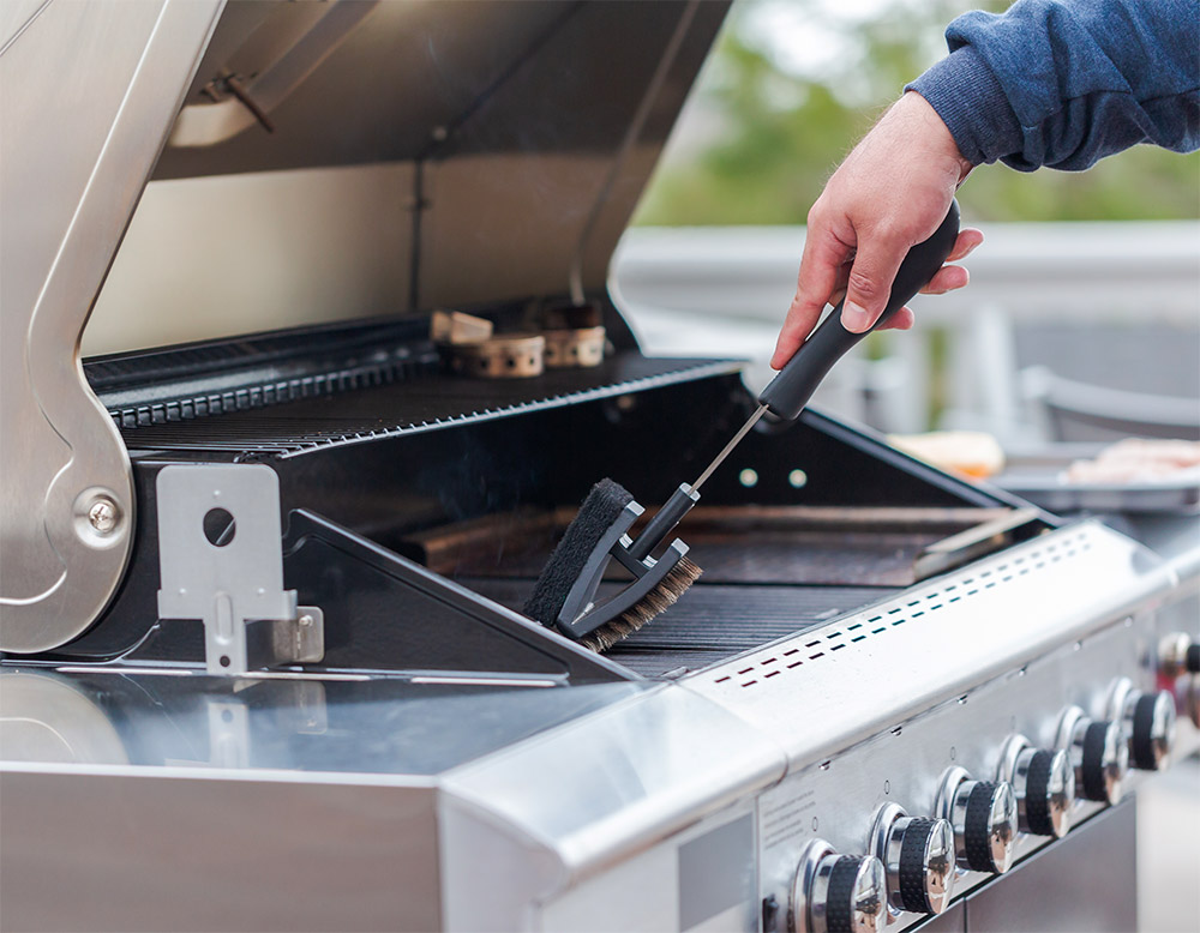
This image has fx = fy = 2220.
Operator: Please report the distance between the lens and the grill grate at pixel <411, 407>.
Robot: about 5 feet
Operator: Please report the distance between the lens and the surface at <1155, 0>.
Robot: about 5 feet
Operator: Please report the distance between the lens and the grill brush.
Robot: about 4 feet
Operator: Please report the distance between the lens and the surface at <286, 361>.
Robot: about 5 feet
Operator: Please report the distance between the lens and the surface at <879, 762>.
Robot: about 4 feet
